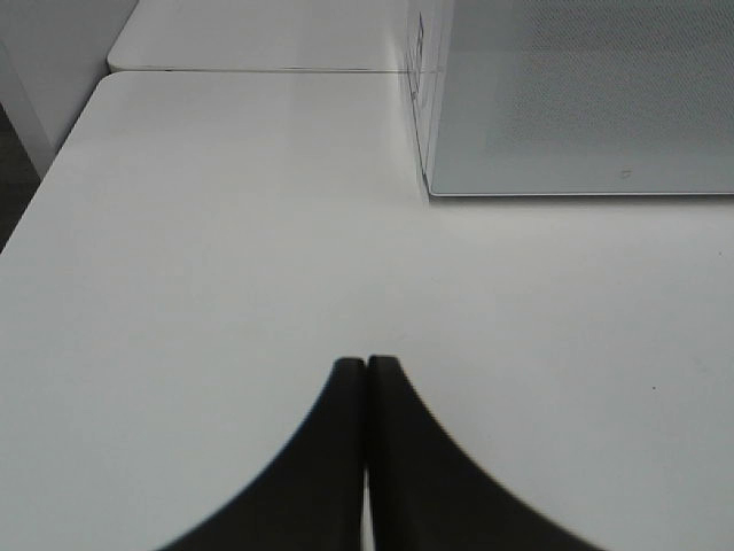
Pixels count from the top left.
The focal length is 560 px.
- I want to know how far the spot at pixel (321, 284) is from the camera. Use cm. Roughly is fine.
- The camera is 46 cm from the spot at pixel (321, 284).
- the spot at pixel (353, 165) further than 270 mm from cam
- Yes
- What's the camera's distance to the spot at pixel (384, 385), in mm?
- Estimated at 104 mm.
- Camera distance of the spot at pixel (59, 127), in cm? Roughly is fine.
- Roughly 59 cm.
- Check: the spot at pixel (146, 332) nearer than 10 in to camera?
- No
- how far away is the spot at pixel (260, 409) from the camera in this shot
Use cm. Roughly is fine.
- Its depth is about 39 cm.
